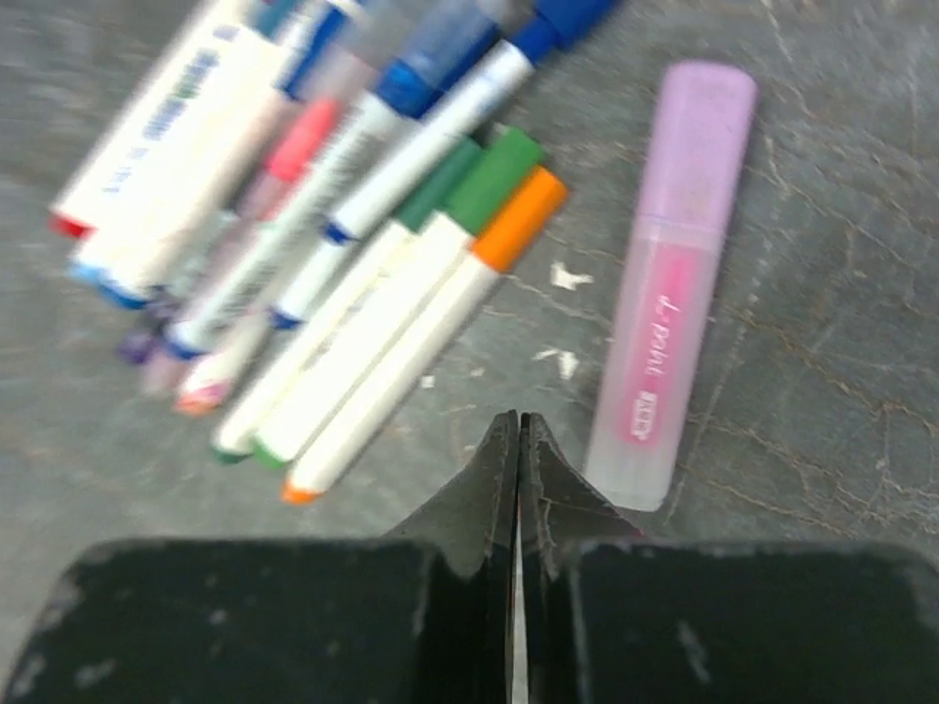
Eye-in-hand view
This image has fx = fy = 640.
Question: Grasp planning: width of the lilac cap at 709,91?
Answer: 0.9 inches

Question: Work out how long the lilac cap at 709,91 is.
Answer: 1.6 inches

